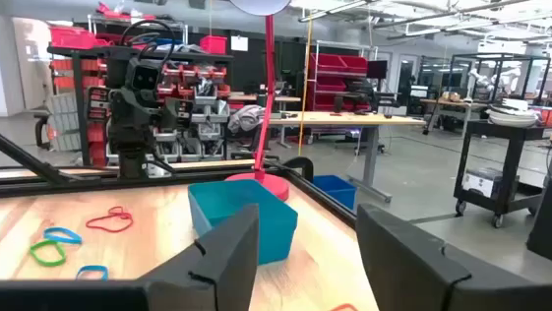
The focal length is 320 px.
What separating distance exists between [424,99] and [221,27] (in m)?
3.334

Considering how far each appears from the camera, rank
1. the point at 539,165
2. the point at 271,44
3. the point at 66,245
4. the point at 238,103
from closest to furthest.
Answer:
the point at 66,245, the point at 271,44, the point at 238,103, the point at 539,165

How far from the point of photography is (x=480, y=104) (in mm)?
4510

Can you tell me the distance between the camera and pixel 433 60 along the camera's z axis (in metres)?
5.415

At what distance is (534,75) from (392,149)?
2.406 meters

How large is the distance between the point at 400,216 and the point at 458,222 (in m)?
0.428

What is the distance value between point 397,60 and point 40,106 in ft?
18.755

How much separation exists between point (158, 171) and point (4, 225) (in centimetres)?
30.6

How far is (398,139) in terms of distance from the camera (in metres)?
5.367

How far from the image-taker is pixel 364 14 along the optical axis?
5.218m

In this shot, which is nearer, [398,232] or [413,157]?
[398,232]

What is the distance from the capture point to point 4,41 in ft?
14.293

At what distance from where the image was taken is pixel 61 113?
8.082 feet

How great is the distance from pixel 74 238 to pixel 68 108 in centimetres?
239.3

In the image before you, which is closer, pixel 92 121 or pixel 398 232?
pixel 398 232

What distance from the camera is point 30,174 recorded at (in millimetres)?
691

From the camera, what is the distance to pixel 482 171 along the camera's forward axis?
2466mm

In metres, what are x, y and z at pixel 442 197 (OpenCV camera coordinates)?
(1.563, 0.394, 2.988)

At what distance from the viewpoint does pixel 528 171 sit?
3294mm

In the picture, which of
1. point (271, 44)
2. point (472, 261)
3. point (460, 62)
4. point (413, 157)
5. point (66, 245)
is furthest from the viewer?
point (460, 62)

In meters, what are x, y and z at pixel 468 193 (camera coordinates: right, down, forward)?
(1.548, 0.304, 2.546)

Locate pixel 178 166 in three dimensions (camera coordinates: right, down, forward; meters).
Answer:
(-0.249, 0.029, 0.817)

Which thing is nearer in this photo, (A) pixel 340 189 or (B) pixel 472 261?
(B) pixel 472 261
